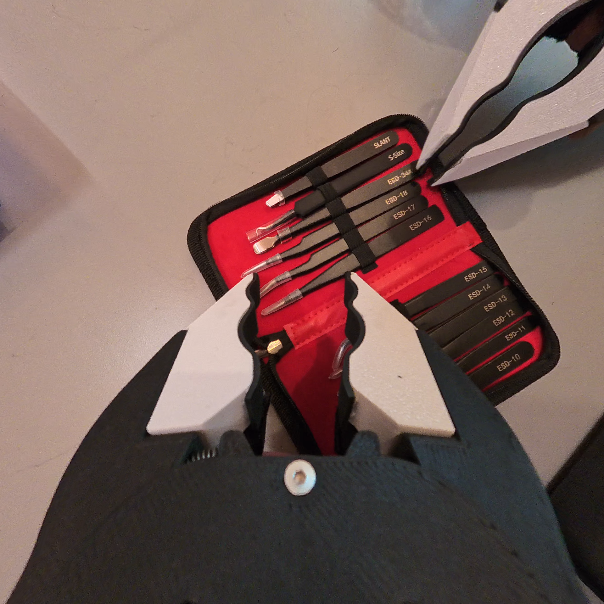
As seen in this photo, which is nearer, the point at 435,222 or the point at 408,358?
the point at 408,358

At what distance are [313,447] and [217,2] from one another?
0.305m

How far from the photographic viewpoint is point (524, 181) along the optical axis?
17.2 cm

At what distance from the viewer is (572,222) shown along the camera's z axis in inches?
6.69

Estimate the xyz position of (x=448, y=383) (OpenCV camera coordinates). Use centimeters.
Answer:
(4.2, 2.3, 7.2)

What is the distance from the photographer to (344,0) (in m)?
0.184

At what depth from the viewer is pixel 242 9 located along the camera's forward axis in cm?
18.1

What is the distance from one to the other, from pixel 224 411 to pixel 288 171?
14.4 centimetres

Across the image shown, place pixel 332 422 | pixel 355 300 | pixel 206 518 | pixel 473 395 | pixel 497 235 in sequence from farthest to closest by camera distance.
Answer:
pixel 497 235, pixel 332 422, pixel 355 300, pixel 473 395, pixel 206 518

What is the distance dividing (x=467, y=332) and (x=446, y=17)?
0.228 meters

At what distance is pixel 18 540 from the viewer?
0.138m

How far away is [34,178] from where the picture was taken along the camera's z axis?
0.162 metres

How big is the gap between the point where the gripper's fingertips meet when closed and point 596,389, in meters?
0.196

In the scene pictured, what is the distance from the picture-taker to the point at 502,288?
0.505 feet

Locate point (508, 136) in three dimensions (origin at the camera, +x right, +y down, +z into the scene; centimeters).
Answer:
(10.0, -8.0, 12.3)

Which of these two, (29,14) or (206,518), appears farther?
(29,14)

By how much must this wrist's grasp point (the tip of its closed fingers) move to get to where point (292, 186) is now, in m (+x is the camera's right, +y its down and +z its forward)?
(-0.006, -0.056, 0.004)

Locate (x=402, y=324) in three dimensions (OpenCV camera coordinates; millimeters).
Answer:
(38, 8, 95)

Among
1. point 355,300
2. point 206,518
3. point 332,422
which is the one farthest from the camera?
point 332,422

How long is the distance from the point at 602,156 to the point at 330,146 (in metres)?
0.191

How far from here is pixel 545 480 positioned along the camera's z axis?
150 millimetres

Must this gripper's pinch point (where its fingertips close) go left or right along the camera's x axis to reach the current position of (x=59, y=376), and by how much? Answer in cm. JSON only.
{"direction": "left", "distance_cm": 14.2}

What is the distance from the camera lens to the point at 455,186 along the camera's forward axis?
16.2 cm

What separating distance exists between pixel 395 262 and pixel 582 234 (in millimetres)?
131

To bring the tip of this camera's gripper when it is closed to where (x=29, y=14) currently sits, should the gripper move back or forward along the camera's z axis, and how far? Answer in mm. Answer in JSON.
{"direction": "forward", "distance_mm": 23}

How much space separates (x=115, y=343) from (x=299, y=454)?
127mm
